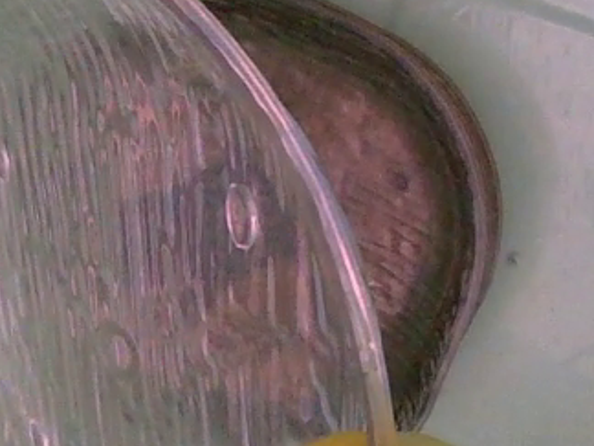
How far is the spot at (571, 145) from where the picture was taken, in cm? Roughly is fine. Maybe 21 centimeters.
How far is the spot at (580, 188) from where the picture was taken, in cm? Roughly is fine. Maybe 21 centimeters.
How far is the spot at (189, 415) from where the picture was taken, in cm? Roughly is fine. Maybe 14 centimeters.
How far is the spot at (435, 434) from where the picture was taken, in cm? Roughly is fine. Maybe 25 centimeters.
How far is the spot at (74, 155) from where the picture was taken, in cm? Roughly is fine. Maybe 14 centimeters.
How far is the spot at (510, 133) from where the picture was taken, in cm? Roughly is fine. Maybe 22 centimeters.
